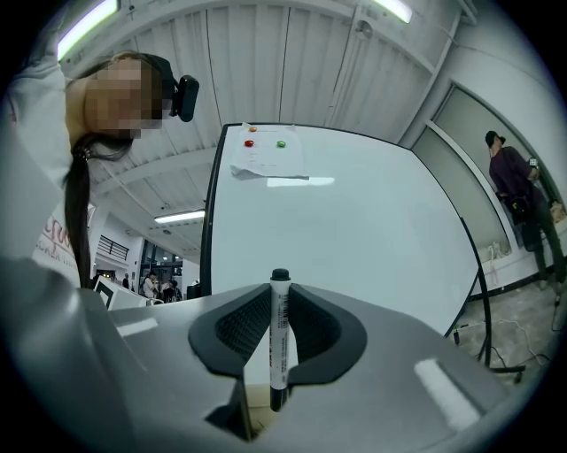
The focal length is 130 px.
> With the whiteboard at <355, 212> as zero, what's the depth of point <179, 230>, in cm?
244.1 cm
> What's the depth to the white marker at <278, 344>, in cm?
9.8 cm
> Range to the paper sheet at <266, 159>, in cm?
33.6 cm
